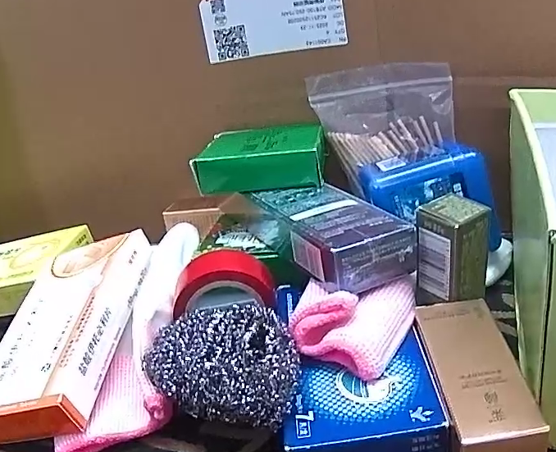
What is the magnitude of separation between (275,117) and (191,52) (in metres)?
0.06

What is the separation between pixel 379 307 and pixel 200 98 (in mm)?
185

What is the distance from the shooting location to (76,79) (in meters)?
0.37

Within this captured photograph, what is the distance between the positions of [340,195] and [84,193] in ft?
0.66

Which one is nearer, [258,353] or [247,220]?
[258,353]

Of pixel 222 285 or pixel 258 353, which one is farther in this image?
pixel 222 285

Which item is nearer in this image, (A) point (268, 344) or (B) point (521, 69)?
(A) point (268, 344)

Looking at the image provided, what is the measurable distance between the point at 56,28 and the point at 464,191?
0.874 ft

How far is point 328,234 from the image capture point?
24.7cm

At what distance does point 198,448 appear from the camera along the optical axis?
225 millimetres

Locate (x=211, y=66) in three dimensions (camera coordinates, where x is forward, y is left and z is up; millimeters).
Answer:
(349, 40, 94)

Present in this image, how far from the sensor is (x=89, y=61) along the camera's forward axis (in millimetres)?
363

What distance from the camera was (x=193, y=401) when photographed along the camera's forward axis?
0.690 ft

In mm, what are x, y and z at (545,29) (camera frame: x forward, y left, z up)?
(298, -139, 113)

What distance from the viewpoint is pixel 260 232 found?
0.31 metres

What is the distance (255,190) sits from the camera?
31.2cm

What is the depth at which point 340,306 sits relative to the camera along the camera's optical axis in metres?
0.23

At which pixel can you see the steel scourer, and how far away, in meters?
(222,365), 0.208 meters
